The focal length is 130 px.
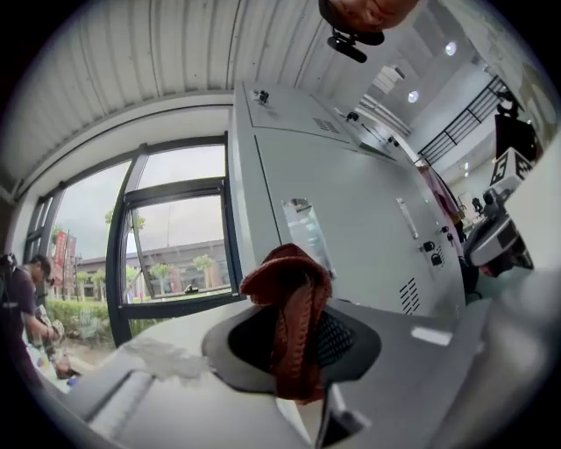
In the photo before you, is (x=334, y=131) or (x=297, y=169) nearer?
(x=297, y=169)

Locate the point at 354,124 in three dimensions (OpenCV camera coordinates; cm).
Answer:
(25.9, -38.0, 37.8)

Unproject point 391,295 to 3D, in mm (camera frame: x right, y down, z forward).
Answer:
(165, 104, 157)

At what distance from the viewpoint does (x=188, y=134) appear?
1.035 m

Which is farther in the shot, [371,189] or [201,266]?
[201,266]

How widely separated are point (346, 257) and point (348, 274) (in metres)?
0.021

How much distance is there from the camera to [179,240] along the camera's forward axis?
0.825m

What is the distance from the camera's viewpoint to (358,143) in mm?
311

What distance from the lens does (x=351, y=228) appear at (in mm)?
178

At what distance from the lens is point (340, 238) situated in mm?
166

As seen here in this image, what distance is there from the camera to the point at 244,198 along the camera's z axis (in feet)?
0.491

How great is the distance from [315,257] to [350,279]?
0.055m

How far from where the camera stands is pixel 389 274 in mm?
169

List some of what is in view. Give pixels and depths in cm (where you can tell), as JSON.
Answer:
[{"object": "cloth", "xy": [294, 324]}, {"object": "locker door", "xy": [351, 219], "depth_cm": 18.5}]

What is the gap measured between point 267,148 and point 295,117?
181 mm

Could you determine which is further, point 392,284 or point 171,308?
point 171,308

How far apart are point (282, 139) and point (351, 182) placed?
149 mm

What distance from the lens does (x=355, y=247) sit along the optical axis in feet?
0.551
